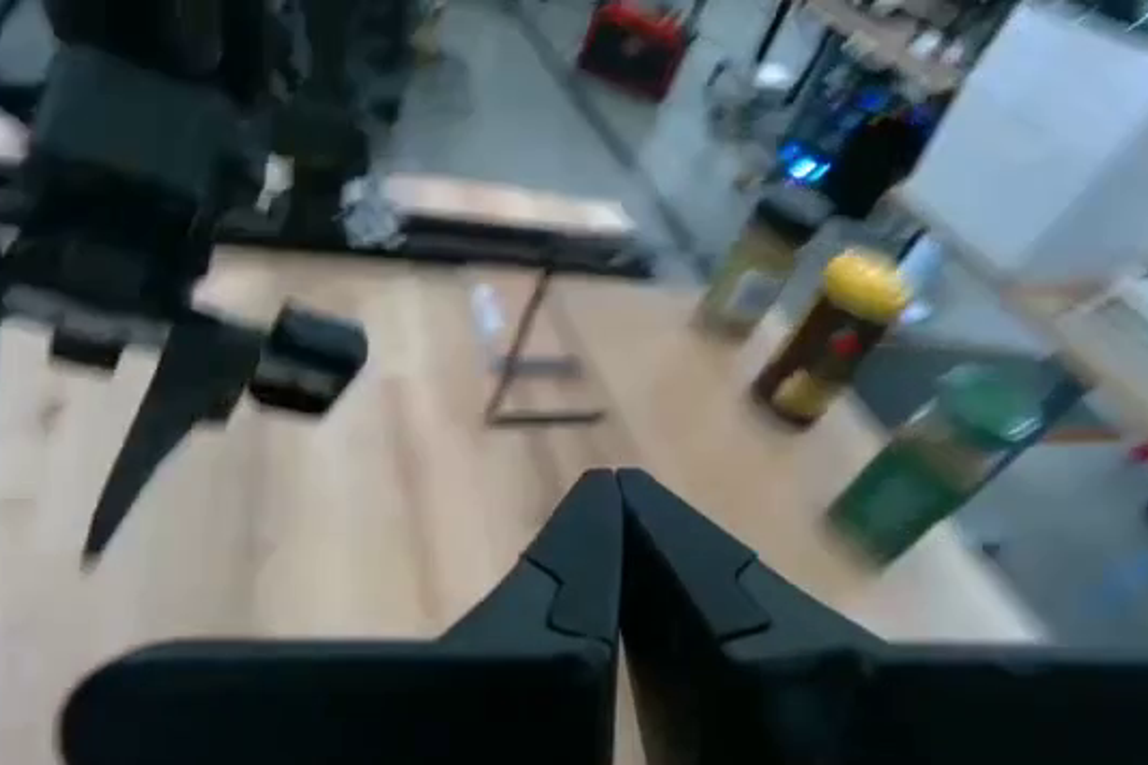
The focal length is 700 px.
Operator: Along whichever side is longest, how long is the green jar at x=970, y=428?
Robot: around 11 centimetres
